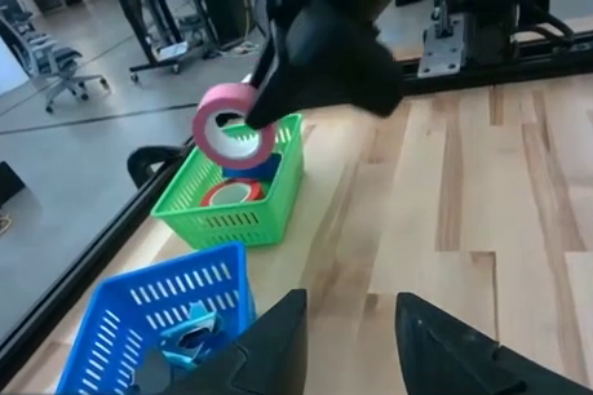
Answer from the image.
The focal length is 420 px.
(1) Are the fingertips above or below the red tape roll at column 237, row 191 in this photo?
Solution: below
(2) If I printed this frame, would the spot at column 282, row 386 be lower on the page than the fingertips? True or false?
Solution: true
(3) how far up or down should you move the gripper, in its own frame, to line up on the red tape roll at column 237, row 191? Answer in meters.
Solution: down by 0.044 meters
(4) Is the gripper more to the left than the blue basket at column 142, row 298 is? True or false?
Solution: false
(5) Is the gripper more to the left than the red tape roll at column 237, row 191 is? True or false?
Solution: false
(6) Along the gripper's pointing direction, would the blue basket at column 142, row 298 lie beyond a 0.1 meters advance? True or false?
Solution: true
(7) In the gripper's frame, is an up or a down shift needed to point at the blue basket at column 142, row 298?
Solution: down
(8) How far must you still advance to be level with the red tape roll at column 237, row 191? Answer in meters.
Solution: about 0.309 meters
